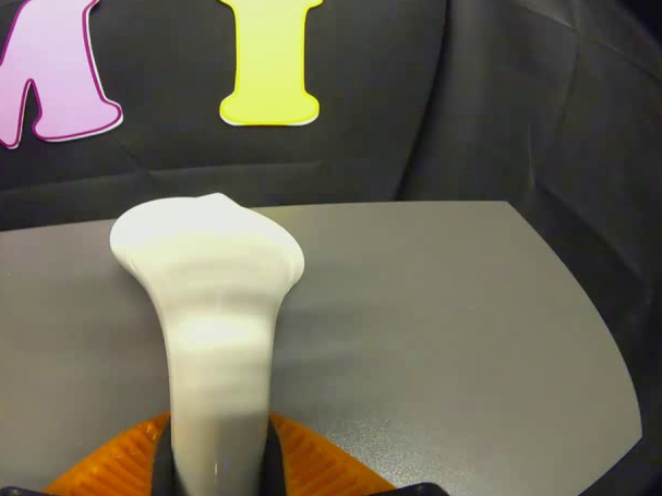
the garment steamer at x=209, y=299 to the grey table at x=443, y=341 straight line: 0.142 meters.
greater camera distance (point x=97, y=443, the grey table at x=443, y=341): The grey table at x=443, y=341.
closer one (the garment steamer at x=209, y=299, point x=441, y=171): The garment steamer at x=209, y=299.
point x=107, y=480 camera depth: 0.068 meters.
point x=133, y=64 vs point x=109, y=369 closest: Point x=109, y=369.
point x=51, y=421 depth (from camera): 0.121 meters.
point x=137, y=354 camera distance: 0.167 meters.
